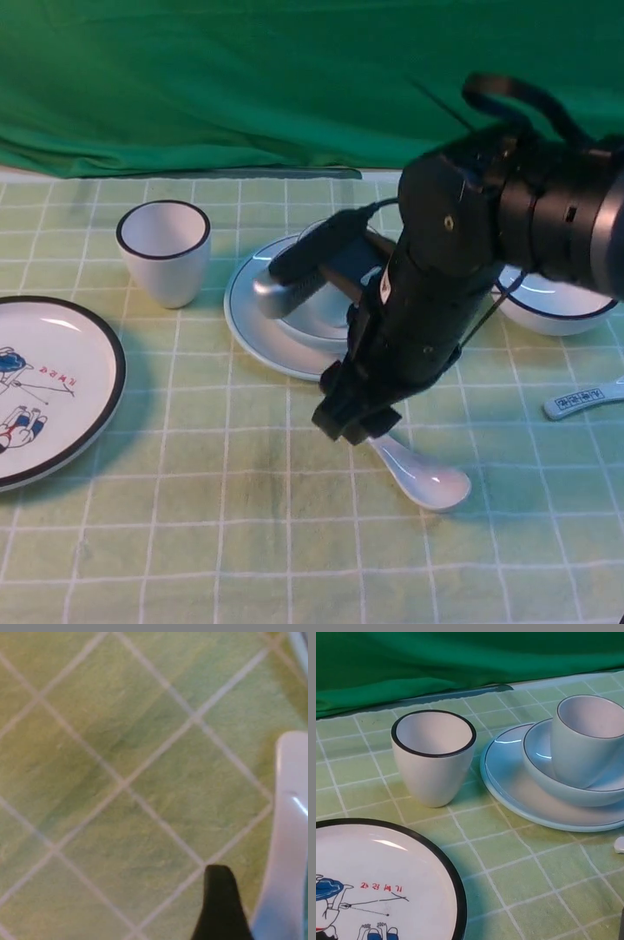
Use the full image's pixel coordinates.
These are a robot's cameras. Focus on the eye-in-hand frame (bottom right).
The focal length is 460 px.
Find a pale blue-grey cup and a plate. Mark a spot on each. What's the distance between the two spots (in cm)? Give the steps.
Pale blue-grey cup: pixel (587, 739), depth ≈ 40.7 cm
Plate: pixel (512, 785), depth ≈ 47.4 cm
Difference across the image ≈ 7.1 cm
Depth difference = 47.4 - 40.7 = 6.7 cm
Total distance = √(difference across the image² + depth difference²) = √(7.1² + 6.7²) = 9.8 cm
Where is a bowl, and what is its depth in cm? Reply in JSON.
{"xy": [613, 785], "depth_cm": 45.9}
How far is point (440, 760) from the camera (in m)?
0.390
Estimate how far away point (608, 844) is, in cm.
43.9
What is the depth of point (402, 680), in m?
0.574
